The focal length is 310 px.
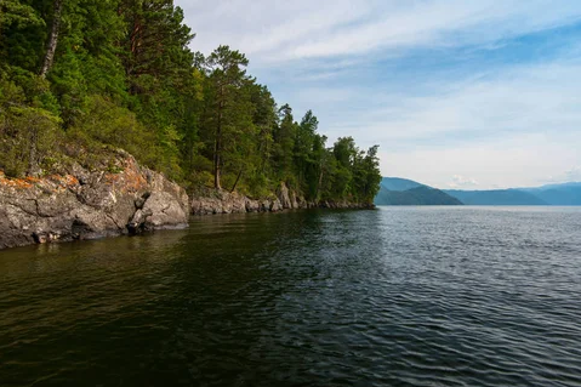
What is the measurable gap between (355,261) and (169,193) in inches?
947

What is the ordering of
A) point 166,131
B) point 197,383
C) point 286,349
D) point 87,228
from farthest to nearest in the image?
point 166,131 > point 87,228 > point 286,349 > point 197,383

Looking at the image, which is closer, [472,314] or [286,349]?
[286,349]

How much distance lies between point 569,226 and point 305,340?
60.3m

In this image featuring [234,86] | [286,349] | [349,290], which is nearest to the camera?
[286,349]

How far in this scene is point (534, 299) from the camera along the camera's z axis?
13.4m

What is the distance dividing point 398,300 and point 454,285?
4046 millimetres

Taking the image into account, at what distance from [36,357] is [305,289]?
9634mm

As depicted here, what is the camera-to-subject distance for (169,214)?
1339 inches

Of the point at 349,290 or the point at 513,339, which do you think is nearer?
the point at 513,339

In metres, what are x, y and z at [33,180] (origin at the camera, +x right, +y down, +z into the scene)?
(-18.36, -0.97, 21.97)

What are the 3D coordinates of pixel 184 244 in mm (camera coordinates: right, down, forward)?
(-8422, 4029, 24887)

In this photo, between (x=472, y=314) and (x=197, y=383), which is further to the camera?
(x=472, y=314)

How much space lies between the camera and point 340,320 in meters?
11.0

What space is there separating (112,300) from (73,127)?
22.6 m

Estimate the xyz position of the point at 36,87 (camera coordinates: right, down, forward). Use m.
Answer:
(-20.90, -8.71, 25.15)

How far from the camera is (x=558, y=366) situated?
8.17m

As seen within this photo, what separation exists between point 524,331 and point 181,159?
5525cm

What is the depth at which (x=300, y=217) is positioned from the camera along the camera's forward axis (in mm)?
58703

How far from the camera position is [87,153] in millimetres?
27543

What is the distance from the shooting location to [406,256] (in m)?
22.7

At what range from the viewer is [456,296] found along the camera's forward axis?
45.0 feet

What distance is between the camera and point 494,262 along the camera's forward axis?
68.1 feet
